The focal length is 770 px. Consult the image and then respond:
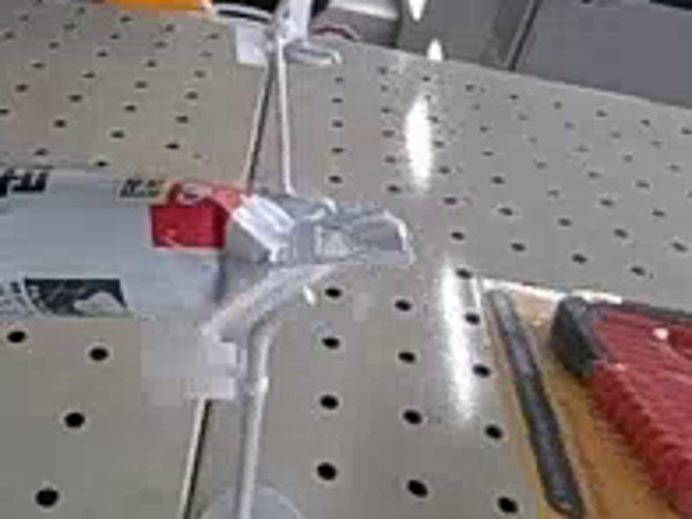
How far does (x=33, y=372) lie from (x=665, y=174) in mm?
376

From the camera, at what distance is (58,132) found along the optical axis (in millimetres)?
357

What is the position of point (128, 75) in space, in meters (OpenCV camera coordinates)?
(-0.123, -0.104, 0.419)

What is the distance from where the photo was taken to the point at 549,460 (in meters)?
0.178

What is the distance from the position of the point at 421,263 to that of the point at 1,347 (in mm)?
181

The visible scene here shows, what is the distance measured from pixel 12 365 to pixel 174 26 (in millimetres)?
302

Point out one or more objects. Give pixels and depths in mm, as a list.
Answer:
- hook (255, 432): 184 mm
- white-and-red tube (65, 248): 107 mm

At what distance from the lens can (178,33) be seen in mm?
477

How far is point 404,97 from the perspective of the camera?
47.8cm

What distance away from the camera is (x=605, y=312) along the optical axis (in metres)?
0.236

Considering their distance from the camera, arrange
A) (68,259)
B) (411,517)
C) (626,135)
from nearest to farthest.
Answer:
(68,259), (411,517), (626,135)

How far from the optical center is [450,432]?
0.899 ft

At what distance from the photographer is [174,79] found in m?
0.429

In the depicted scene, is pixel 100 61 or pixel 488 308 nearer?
pixel 488 308

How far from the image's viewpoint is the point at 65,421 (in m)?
0.234

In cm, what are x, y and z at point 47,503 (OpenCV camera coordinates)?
(-8.7, 7.2, 21.6)

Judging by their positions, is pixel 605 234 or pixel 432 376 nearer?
pixel 432 376

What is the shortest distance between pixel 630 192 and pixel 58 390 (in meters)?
0.328
